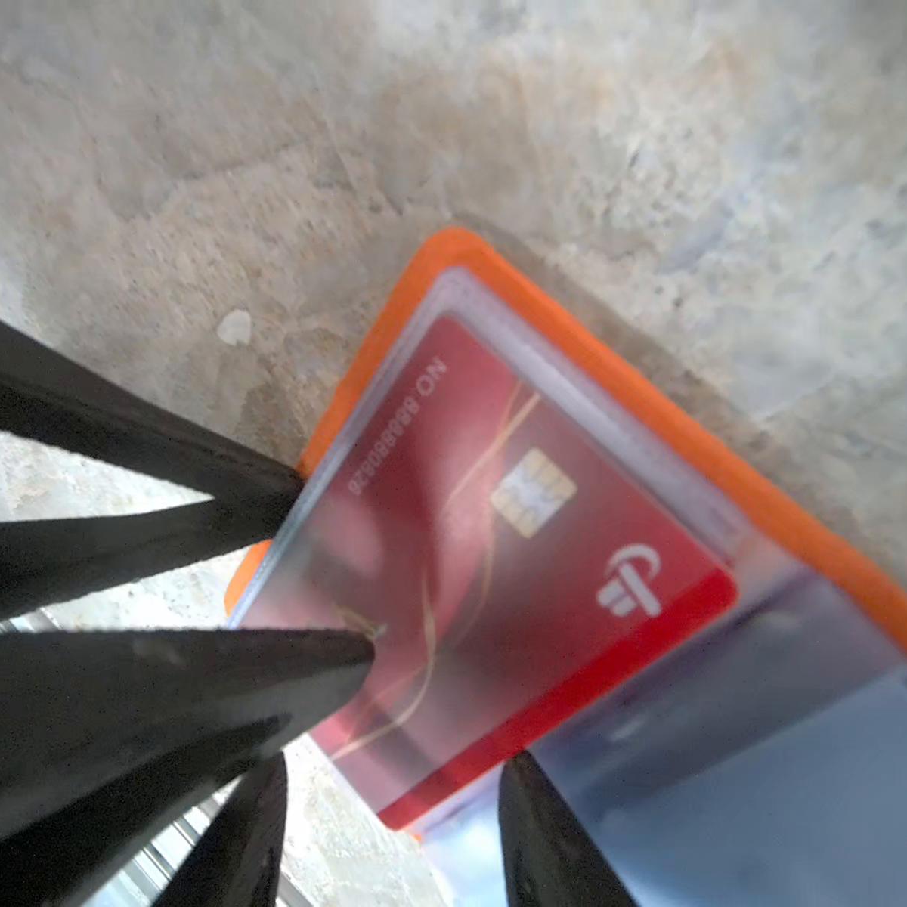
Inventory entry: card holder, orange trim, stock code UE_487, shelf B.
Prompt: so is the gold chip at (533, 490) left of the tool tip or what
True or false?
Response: False.

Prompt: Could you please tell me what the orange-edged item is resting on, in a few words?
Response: A mottled grey-beige surface

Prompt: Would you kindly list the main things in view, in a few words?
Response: Red chip card, orange-edged clear holder, black gripper fingers, mottled stone-like surface

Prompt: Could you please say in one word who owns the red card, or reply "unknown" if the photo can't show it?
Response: Unknown

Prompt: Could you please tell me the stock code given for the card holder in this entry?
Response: The stock code for the card holder is UE_487.

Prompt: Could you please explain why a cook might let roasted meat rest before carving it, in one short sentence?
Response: Resting helps the meat keep more of its juices when it is cut.

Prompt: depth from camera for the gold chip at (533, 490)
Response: 7.4 cm.

